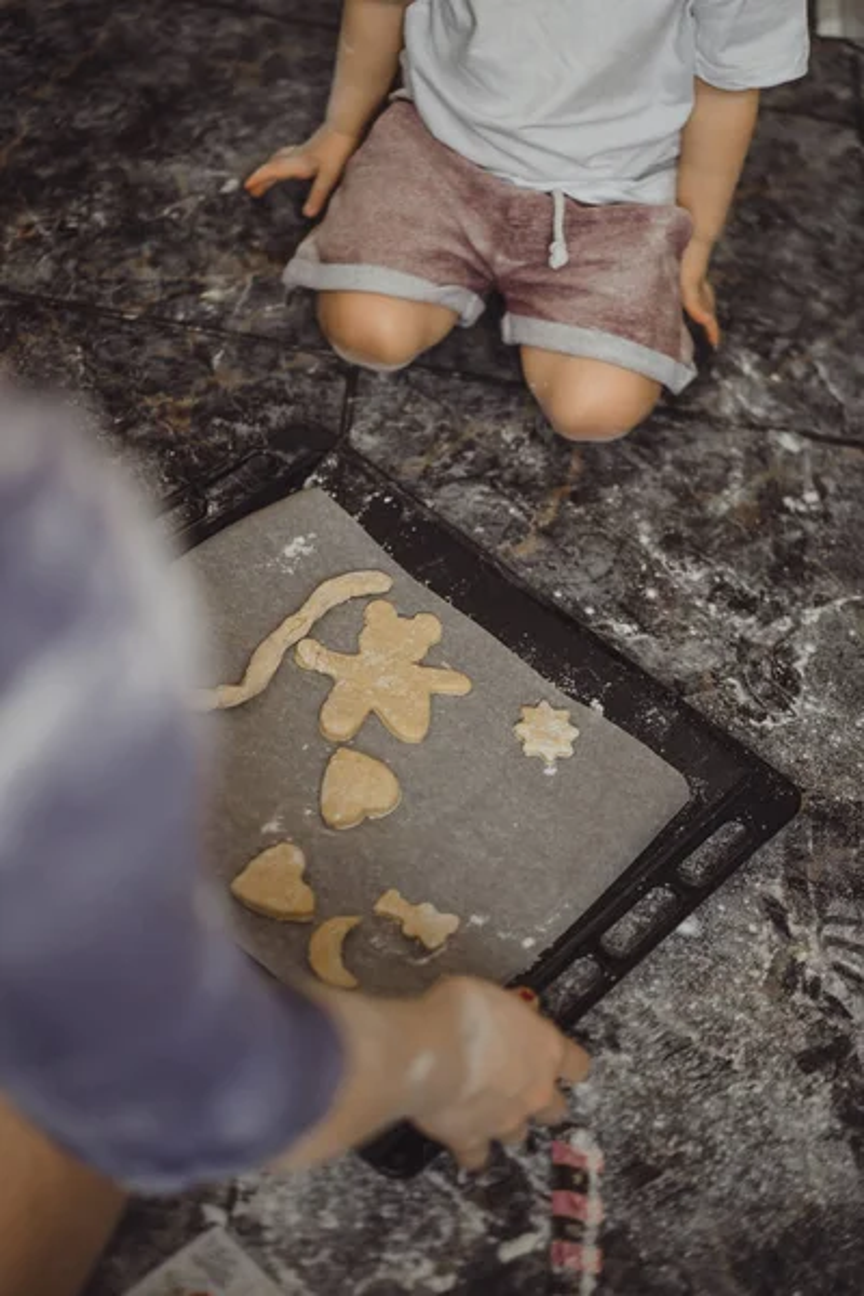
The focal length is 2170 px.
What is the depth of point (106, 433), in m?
1.61
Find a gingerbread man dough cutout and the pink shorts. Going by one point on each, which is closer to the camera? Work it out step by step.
Gingerbread man dough cutout: pixel (383, 677), depth ≈ 145.5 cm
Pink shorts: pixel (506, 253), depth ≈ 163.5 cm
Depths: 145.5 < 163.5
Answer: gingerbread man dough cutout
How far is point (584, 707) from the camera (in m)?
1.47
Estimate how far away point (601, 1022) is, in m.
1.38
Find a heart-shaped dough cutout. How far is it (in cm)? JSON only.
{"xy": [277, 884], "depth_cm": 137.0}
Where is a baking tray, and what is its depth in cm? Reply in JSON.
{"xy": [575, 670], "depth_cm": 149.7}
